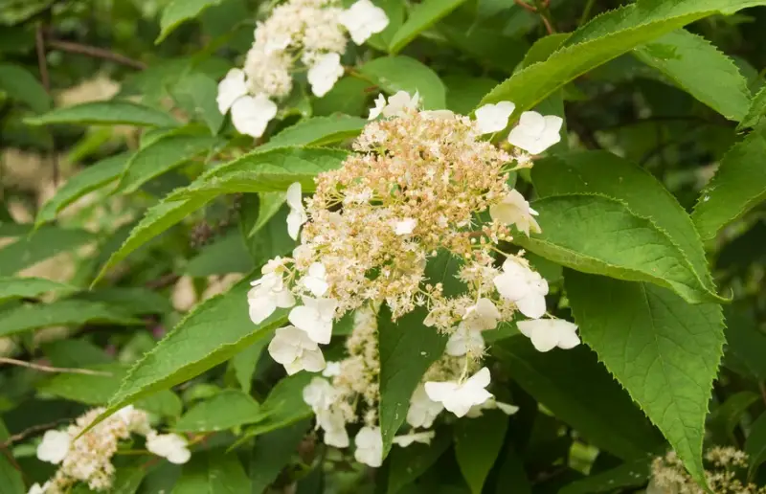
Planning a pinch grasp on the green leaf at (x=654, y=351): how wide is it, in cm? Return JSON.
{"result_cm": 5.3}
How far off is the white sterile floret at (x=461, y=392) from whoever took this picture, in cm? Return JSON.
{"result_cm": 51.3}
